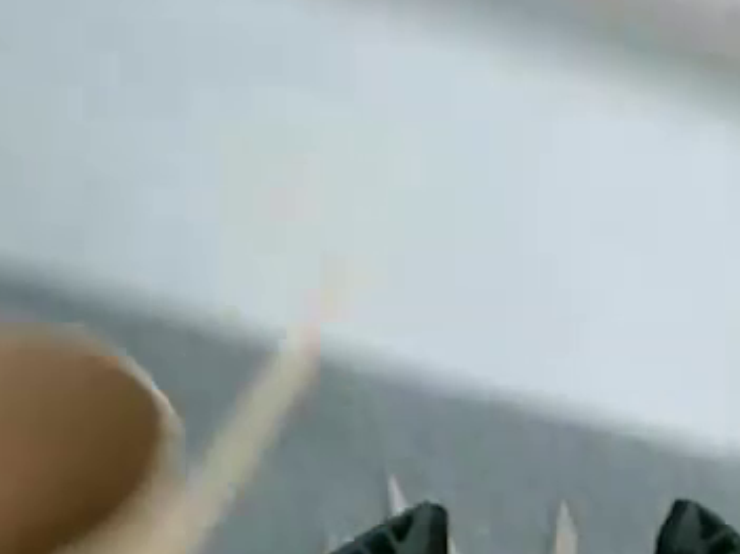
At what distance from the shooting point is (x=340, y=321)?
53.2cm

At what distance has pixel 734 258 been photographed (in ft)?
1.563

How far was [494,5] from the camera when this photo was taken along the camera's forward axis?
0.434 metres

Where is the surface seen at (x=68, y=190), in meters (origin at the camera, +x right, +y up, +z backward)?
(-0.150, 0.042, -0.518)

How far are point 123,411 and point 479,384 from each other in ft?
1.110

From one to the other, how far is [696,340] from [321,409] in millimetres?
208

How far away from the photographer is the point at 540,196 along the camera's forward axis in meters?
0.477

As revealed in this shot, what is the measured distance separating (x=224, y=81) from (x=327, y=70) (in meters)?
0.050

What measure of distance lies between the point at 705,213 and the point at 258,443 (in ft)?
0.824

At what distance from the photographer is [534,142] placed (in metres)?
0.463

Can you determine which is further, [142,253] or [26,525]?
[142,253]

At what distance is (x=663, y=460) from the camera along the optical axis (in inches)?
20.96

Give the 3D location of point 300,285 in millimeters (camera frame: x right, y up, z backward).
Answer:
(-37, -5, -525)

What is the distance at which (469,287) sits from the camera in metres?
0.509

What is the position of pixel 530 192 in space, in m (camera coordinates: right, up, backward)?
(0.080, 0.043, -0.476)

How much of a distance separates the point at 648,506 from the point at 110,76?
34.7cm

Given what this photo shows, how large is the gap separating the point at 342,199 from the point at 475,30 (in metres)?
0.109

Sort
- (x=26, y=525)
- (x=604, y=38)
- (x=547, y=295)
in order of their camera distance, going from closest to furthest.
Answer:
(x=26, y=525) < (x=604, y=38) < (x=547, y=295)

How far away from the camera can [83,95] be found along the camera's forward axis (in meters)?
0.491

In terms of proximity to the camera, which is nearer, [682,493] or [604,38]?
[604,38]

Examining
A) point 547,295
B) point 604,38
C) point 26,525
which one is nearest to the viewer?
point 26,525

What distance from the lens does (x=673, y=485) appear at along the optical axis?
1.691ft
